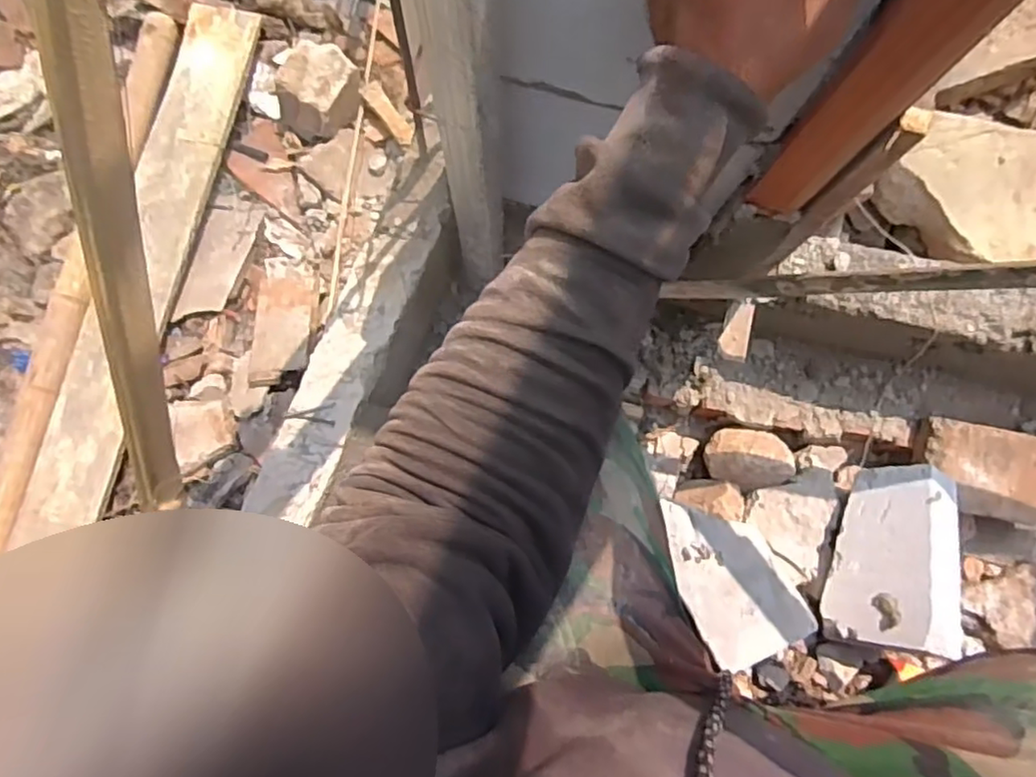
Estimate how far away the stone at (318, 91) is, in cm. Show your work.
Edges: (310, 41), (310, 142)
Physical size ≈ 16.4 cm
Apparent size = 142 − 41 = 101 px
Focal length ≈ 640 px
Distance = focal length × physical size ÷ apparent size = 640 × 16.4 ÷ 101 = 103.9 cm
